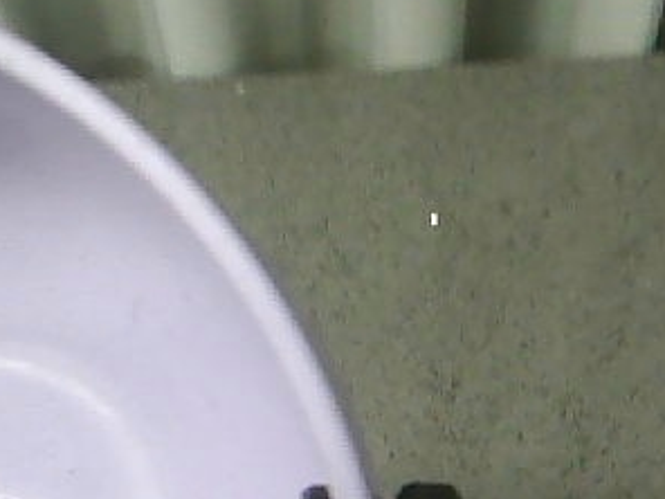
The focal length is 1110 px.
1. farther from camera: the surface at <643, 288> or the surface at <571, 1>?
the surface at <571, 1>
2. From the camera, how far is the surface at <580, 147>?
61.7 centimeters
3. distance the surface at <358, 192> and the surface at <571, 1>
18.2 centimeters
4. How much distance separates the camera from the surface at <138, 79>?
67.7 centimeters
